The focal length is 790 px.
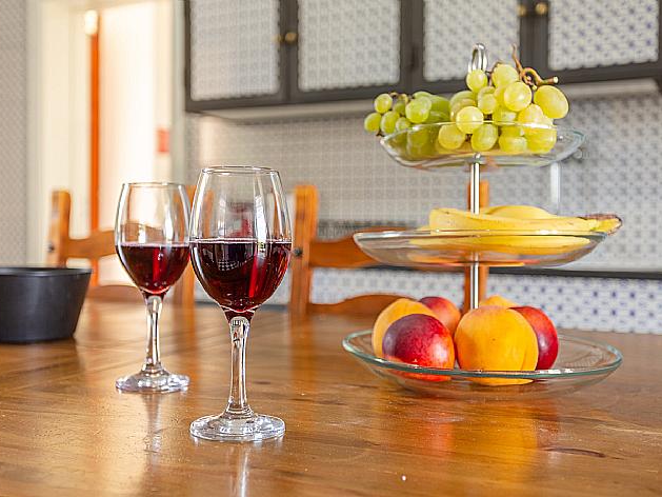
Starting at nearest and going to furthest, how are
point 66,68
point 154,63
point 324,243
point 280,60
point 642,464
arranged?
point 642,464, point 324,243, point 280,60, point 66,68, point 154,63

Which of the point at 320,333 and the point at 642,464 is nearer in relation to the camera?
the point at 642,464

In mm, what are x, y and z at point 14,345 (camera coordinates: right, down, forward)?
(-422, 130, 1045)

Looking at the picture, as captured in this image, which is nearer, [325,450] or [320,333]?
[325,450]

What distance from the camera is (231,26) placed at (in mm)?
3240

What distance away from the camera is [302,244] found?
1660mm

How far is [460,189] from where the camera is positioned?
3100mm

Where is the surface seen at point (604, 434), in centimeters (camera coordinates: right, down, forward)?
(21, 14, 59)

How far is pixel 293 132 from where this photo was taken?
3.44 metres

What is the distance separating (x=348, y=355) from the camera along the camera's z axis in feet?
3.19

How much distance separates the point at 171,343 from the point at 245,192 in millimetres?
563

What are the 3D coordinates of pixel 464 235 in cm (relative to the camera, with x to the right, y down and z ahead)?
(13, -1, 75)

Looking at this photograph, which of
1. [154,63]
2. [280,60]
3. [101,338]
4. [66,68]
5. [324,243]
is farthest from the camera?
[154,63]

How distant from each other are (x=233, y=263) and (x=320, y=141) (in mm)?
2829

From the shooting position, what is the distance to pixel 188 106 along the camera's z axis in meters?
3.29

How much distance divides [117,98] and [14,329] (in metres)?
4.18

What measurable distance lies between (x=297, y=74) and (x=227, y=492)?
2.72 meters

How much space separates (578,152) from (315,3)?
115 centimetres

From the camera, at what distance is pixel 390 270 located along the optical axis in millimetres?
3022

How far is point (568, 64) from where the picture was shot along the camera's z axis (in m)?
2.58

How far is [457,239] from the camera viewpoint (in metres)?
0.77

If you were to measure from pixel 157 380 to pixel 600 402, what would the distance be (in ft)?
1.38

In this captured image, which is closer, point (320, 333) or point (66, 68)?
point (320, 333)
